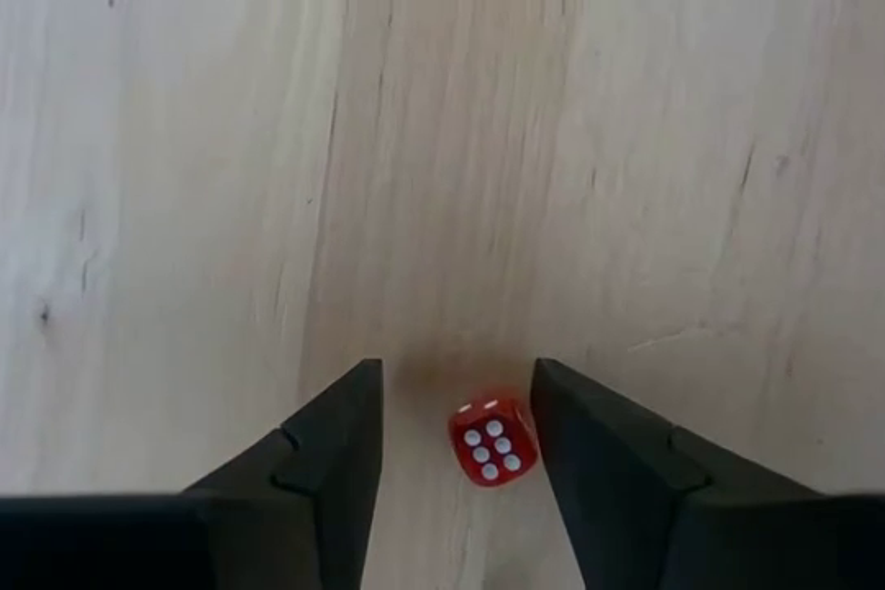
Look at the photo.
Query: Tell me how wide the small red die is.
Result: 0.015 metres
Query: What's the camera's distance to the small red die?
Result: 0.102 metres
